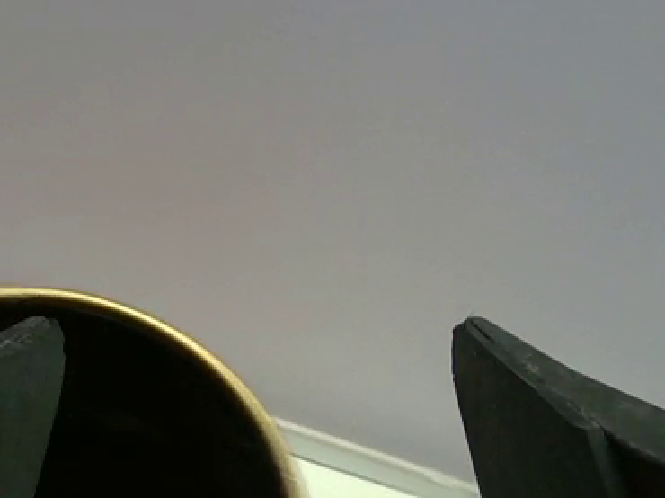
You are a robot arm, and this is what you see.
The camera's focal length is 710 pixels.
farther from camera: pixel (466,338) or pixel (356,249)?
Pixel (356,249).
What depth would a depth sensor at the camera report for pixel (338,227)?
About 0.545 meters.
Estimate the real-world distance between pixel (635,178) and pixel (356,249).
About 0.208 meters.
